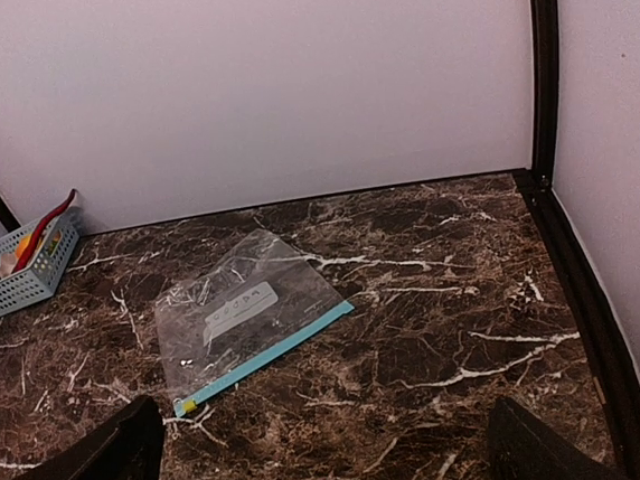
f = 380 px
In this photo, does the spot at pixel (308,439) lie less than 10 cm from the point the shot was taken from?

No.

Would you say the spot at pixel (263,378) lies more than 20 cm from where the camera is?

Yes.

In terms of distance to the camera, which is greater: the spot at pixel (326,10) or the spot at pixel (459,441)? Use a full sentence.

Of the spot at pixel (326,10) and the spot at pixel (459,441), the one with the larger depth is the spot at pixel (326,10).

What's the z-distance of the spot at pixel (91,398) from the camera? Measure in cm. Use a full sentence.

The distance from the camera to the spot at pixel (91,398) comes out to 40.9 cm.

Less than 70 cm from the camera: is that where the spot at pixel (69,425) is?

Yes.

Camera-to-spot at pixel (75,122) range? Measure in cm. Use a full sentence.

Along the camera's viewing axis, the spot at pixel (75,122) is 59.7 cm out.

